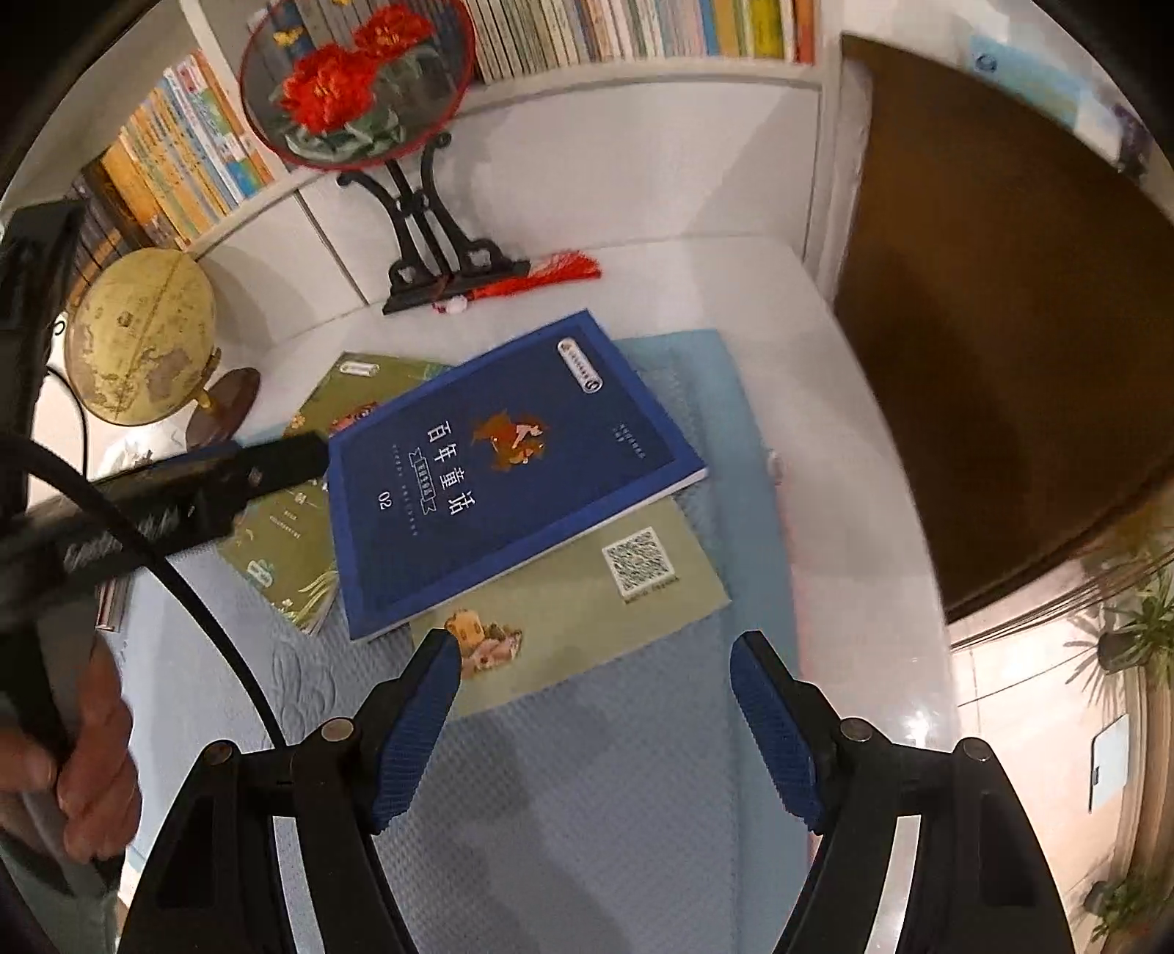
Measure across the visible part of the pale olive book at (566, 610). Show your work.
Physical size ≈ 6.4 cm
Opposite edges: (541, 557), (593, 667)
Apparent size = √((593 − 541)² + (667 − 557)²) = 122 px
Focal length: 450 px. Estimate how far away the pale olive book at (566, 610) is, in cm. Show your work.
Depth = focal length × physical size ÷ apparent size = 450 × 6.4 ÷ 122 = 23.6 cm
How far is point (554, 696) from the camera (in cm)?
21.1
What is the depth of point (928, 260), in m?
0.23
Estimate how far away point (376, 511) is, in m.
0.27
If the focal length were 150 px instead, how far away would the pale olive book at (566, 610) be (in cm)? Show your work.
Depth = focal length × physical size ÷ apparent size = 150 × 6.4 ÷ 122 = 7.9 cm
